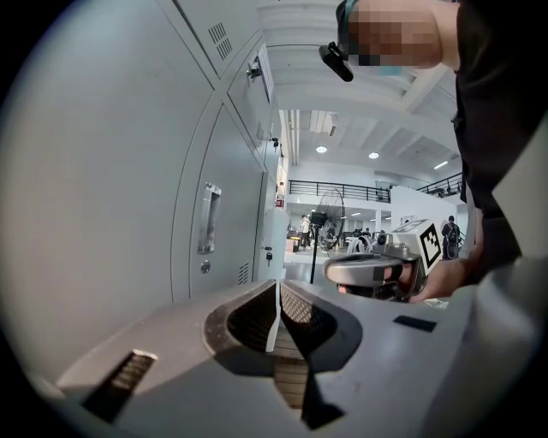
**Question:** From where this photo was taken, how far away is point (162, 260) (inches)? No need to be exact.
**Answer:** The depth is 4 in.

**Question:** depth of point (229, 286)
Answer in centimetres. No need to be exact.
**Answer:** 26 cm, roughly.

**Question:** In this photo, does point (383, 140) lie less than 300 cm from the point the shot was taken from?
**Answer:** no

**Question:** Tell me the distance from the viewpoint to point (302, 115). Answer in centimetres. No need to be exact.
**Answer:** Around 379 cm.

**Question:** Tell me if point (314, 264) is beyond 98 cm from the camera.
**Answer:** yes

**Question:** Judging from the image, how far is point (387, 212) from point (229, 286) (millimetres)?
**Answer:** The distance is about 8134 mm.

